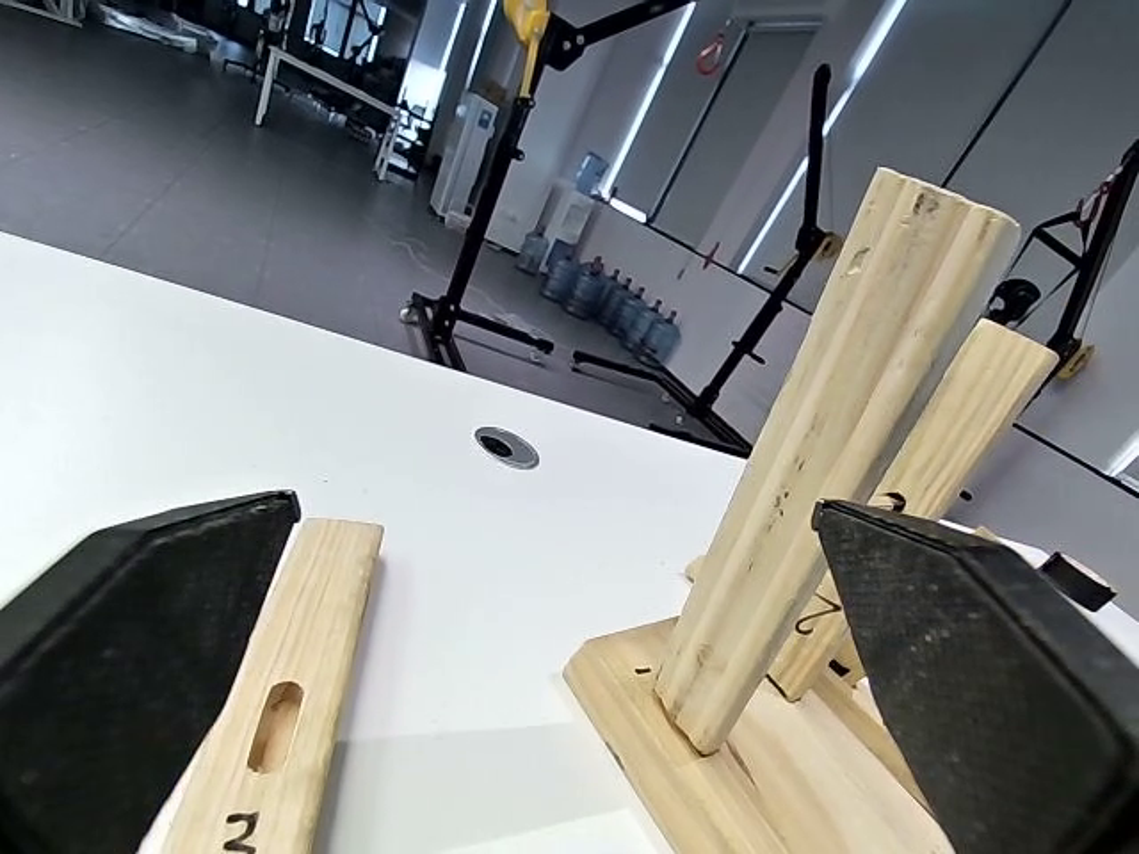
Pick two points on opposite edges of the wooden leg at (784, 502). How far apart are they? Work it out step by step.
True size ≈ 20.9 cm
Endpoints: (669, 710), (955, 197)
Size in the image = √((955 − 669)² + (710 − 197)²) = 587 px
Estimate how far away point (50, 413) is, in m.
0.262
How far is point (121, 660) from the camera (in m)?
0.057
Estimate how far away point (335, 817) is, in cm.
17.8
